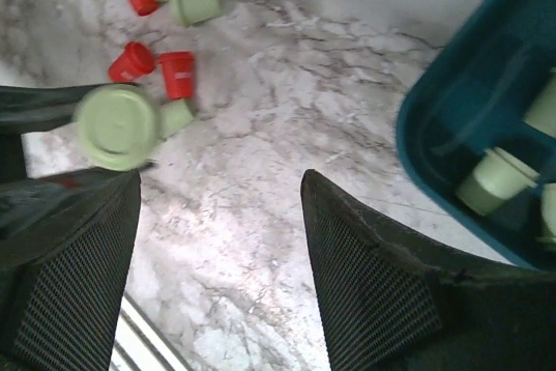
How far away along the pointing direction is the dark teal storage basket at column 465, row 110 from the gripper fingertips? (in meters) No need to be exact. Leave out the unit.

0.13

How should I move, left or right, to get my gripper in line with the dark teal storage basket at column 465, row 110?

right

